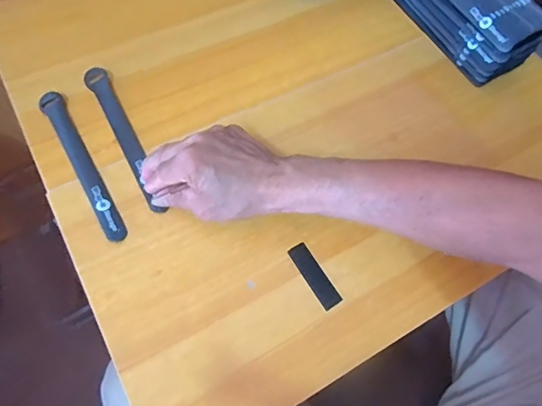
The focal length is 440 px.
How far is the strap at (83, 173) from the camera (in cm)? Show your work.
Edge pixels: (46, 93), (120, 241)
Real size ≈ 17.2 cm
Apparent size = √((120 - 46)² + (241 - 93)²) = 165 px
Distance = focal length × real size / apparent size = 440 × 17.2 / 165 = 45.9 cm
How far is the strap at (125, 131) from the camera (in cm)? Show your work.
Edge pixels: (91, 68), (163, 212)
Real size ≈ 17.3 cm
Apparent size = √((163 - 91)² + (212 - 68)²) = 161 px
Distance = focal length × real size / apparent size = 440 × 17.3 / 161 = 47.3 cm
